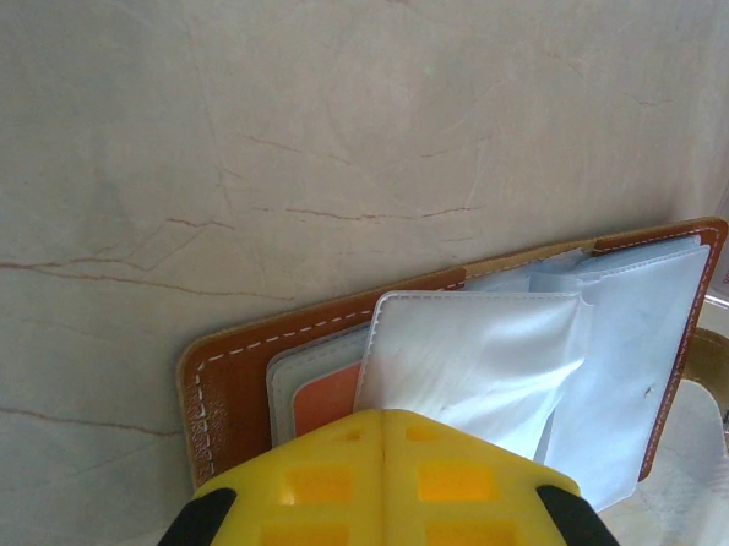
Looking at the picture, are the fingertips to the right or to the left of the orange-red card at pixel column 322, row 402?
right
Looking at this shot, is the brown card holder at pixel column 239, row 381 on the right side of the fingertips? Answer yes or no.
No.
